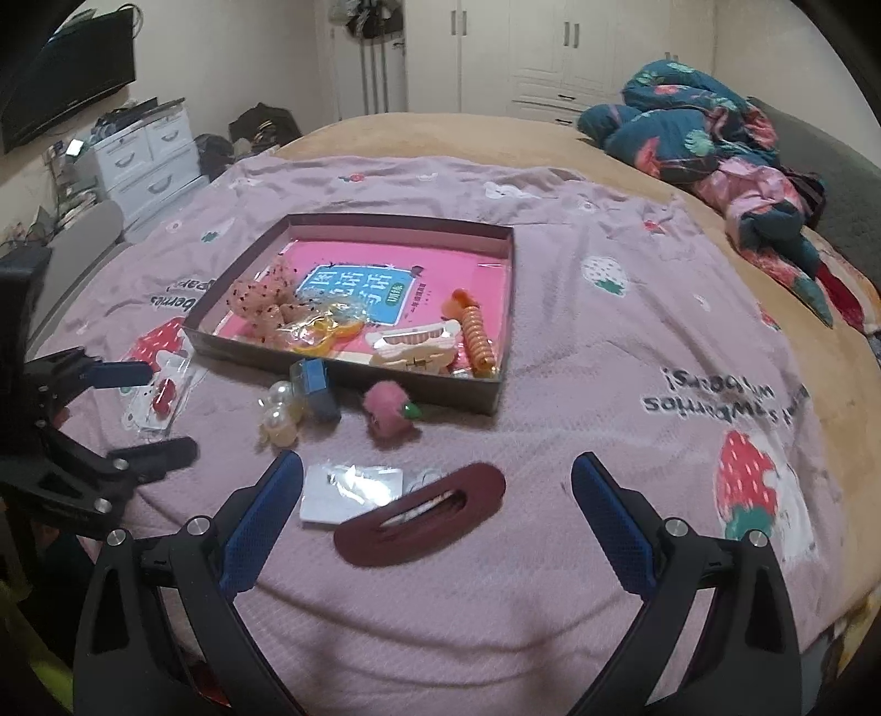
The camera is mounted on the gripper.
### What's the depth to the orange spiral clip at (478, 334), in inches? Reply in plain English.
Along the camera's viewing axis, the orange spiral clip at (478, 334) is 10.8 inches out.

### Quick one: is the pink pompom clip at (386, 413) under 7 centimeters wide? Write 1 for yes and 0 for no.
1

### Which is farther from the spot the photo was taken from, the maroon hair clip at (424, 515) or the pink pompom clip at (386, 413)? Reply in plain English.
Of the maroon hair clip at (424, 515) and the pink pompom clip at (386, 413), the one with the larger depth is the pink pompom clip.

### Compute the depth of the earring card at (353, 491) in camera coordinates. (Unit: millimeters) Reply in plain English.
The distance between the lens and the earring card at (353, 491) is 195 millimeters.

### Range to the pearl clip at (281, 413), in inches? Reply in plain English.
In camera coordinates, the pearl clip at (281, 413) has a depth of 8.4 inches.

